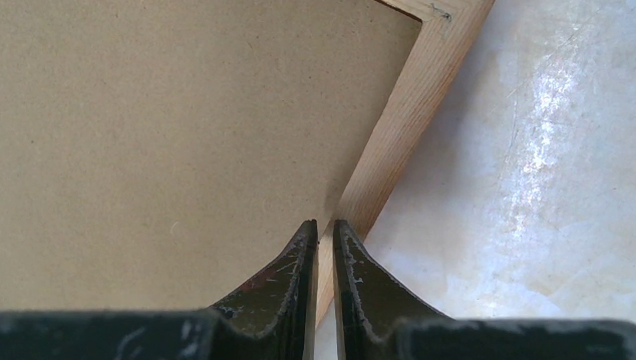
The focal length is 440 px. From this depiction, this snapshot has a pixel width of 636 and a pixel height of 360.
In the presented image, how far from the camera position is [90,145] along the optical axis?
187 millimetres

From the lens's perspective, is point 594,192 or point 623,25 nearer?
point 623,25

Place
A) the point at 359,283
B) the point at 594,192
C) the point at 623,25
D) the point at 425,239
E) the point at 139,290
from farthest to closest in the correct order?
the point at 139,290
the point at 425,239
the point at 594,192
the point at 623,25
the point at 359,283

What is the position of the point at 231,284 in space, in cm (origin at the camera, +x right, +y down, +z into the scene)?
(-3.9, 4.7, 19.7)

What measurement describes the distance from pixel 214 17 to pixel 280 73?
28 millimetres

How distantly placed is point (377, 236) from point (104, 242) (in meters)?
0.13

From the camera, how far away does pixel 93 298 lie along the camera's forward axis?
0.766ft

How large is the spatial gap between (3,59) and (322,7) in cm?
13.9

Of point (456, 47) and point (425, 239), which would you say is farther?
point (425, 239)

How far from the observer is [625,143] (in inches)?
5.04

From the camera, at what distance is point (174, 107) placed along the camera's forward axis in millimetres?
164

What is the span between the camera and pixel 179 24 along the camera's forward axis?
0.15 metres

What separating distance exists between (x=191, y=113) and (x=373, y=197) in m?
0.07

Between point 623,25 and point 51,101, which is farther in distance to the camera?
point 51,101

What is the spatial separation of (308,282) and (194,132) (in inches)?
3.16

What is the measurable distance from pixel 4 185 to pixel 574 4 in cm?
25.1

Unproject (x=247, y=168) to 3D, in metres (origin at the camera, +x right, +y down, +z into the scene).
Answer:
(-0.027, -0.004, 0.167)

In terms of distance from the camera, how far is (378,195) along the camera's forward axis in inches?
5.83

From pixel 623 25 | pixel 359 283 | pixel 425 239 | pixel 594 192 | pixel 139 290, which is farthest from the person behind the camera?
pixel 139 290

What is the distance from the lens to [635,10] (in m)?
0.11

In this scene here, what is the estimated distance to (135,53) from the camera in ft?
0.52

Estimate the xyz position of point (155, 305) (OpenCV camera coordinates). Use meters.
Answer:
(-0.080, 0.062, 0.220)

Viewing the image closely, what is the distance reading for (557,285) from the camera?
15.6 cm
